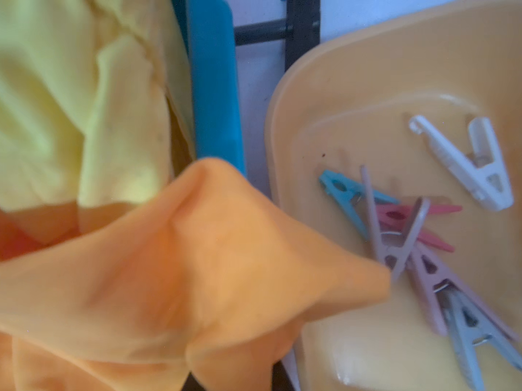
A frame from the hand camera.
[INFO] distance from camera to the clothespins @ (x=430, y=278): 16.5 centimetres
[INFO] TCP to the yellow tray @ (x=375, y=75) along tool axis: 12.5 centimetres
[INFO] the clothespins @ (x=430, y=278) left/right from fingers: right by 12.9 centimetres
